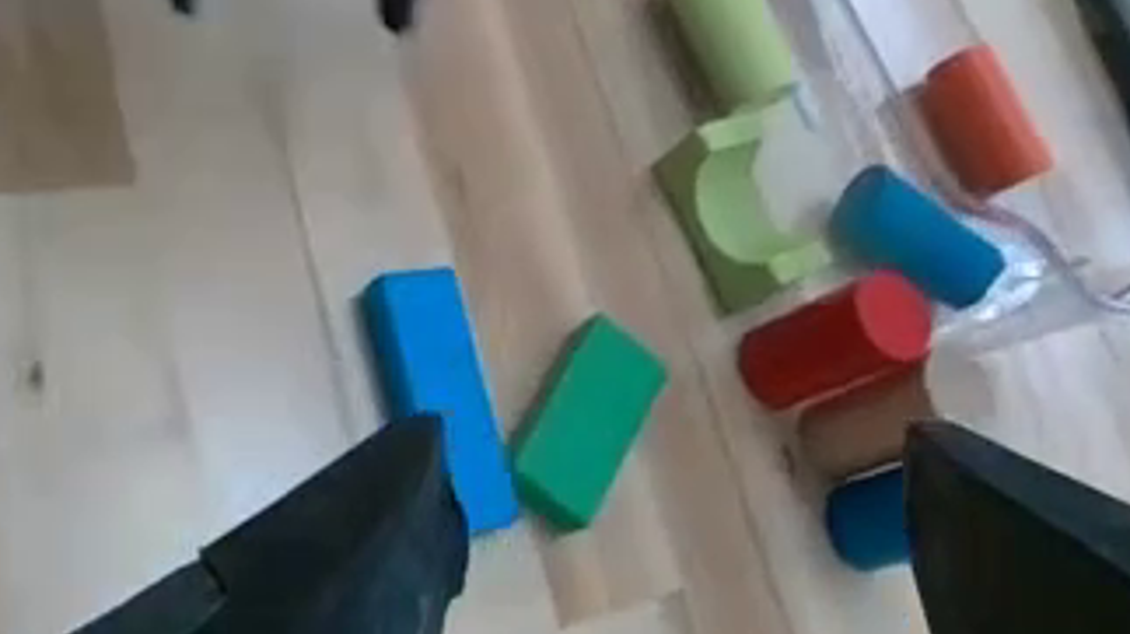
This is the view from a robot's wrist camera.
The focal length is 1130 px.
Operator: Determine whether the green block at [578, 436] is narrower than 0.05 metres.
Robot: yep
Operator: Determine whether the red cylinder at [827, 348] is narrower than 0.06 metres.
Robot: yep
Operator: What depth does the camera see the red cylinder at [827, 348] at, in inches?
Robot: 14.0 inches
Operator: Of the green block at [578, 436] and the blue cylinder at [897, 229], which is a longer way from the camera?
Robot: the blue cylinder
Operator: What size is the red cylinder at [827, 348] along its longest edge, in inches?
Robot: 2.5 inches
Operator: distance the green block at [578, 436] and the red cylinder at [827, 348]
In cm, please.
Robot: 8.6 centimetres
